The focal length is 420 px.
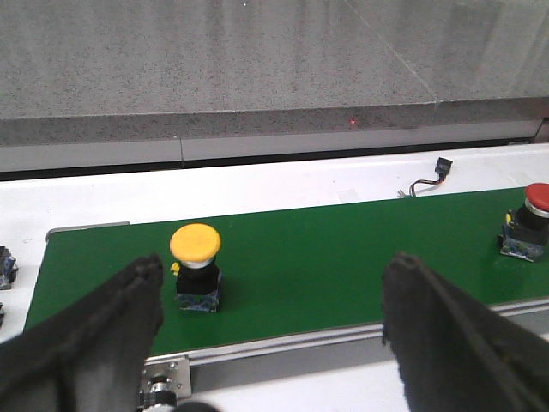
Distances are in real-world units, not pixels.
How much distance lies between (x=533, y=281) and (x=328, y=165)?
0.316m

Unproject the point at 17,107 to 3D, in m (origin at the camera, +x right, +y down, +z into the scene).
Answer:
(-0.324, -0.100, 0.533)

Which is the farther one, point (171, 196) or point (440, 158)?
point (440, 158)

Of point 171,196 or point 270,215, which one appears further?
point 171,196

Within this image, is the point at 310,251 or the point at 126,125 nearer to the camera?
the point at 310,251

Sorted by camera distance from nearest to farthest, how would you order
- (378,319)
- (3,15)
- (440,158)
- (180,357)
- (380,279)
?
(180,357)
(378,319)
(380,279)
(440,158)
(3,15)

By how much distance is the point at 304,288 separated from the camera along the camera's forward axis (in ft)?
1.256

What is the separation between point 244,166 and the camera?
0.627 metres

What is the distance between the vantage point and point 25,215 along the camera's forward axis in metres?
0.526

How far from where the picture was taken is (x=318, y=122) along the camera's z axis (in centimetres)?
60.1

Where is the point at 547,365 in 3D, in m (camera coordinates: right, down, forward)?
(0.042, 0.027, 0.065)

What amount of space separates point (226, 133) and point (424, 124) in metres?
0.300

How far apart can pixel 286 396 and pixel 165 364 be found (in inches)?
4.72

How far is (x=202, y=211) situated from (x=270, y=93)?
7.76 inches

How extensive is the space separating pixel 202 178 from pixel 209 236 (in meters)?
0.271

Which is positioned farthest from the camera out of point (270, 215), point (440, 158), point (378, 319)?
point (440, 158)

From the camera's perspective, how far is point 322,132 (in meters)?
0.628

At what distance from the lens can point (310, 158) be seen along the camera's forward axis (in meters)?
0.662

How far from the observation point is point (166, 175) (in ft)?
1.970

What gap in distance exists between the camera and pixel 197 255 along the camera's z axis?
12.87 inches

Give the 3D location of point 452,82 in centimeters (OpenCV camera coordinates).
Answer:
(27.8, -16.3, 66.4)

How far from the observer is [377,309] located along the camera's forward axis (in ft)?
1.216

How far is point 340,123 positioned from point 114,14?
497 mm
